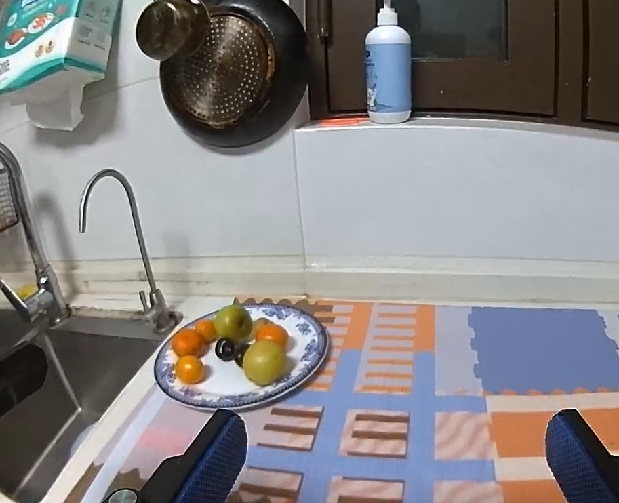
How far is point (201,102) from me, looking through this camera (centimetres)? 52.8 cm
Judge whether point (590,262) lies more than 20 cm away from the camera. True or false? True
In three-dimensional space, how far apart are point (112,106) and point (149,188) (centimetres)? 15.6 cm
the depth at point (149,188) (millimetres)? 649 mm
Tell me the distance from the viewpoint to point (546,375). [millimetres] 388 mm
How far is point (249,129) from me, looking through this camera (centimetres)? 54.1 cm
